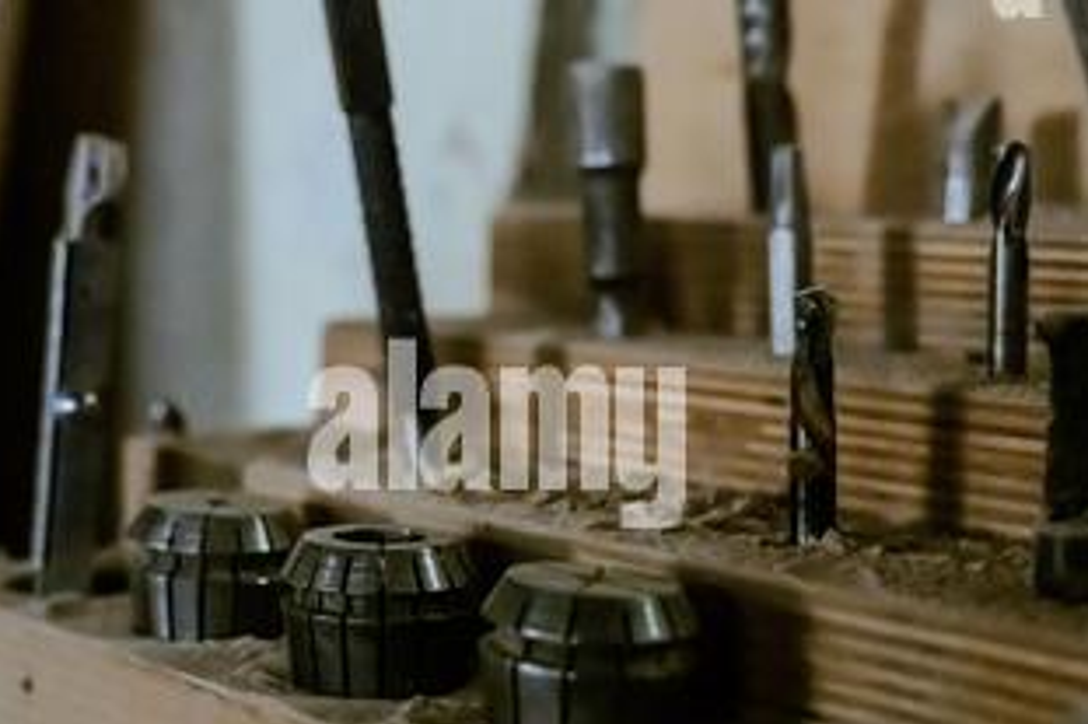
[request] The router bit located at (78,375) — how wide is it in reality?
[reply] 0.5 in
